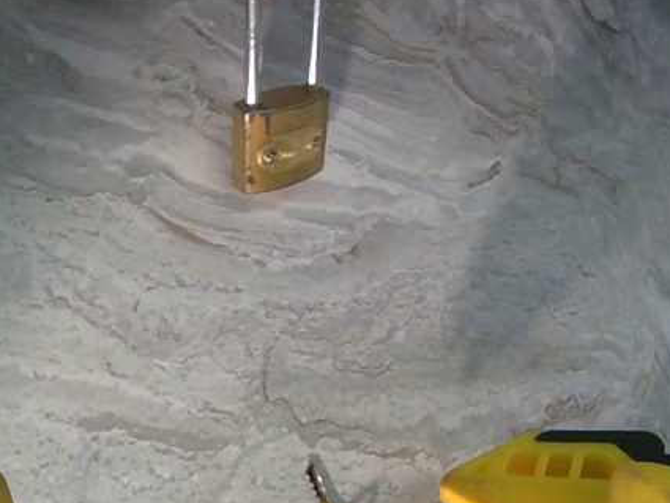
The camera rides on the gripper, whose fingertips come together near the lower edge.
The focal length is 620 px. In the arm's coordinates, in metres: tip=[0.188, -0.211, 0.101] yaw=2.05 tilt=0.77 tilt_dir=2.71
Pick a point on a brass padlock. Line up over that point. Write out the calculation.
Brass padlock: pixel (279, 125)
Where the gripper would land: (102, 399)
Gap right in the picture ≈ 0.042 m
Gap up in the picture ≈ 0.074 m
Picture right, in the arm's axes = (cos(yaw), sin(yaw)) = (cos(2.05), sin(2.05)) = (-0.461, 0.887)
Picture up, in the arm's axes = (-sin(yaw), cos(yaw)) = (-0.887, -0.461)
Move = gap right · picture right + gap up · picture up = 0.042 · (-0.461, 0.887) + 0.074 · (-0.887, -0.461) = (-0.085, 0.003) m
New position = tip + move = (0.188, -0.211) + (-0.085, 0.003) = (0.103, -0.208) m
Length of the move = √((-0.085)² + 0.003²) = 0.085 m
Lined up before moving (within 0.02 m)? 0.085 ≥ 0.02, so no
